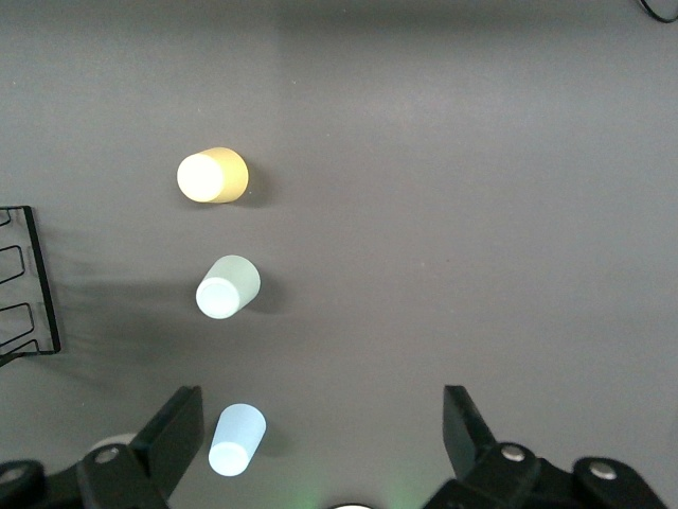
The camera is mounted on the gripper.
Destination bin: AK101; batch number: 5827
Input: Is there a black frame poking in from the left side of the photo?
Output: Yes, there is
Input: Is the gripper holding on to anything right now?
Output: No, nothing
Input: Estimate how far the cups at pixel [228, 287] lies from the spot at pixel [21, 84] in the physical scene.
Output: roughly 0.394 metres
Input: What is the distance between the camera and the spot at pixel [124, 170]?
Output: roughly 0.569 metres
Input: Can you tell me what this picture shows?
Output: A plain grey surface seen from above with pale yellow, pale green and pale blue cylinder-like objects in a column, a black wire-like rack at the left edge, and black gripper fingers at the bottom.
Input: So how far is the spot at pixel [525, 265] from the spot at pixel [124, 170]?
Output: roughly 0.589 metres
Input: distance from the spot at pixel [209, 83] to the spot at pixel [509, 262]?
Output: roughly 0.486 metres
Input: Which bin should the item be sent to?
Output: AK101
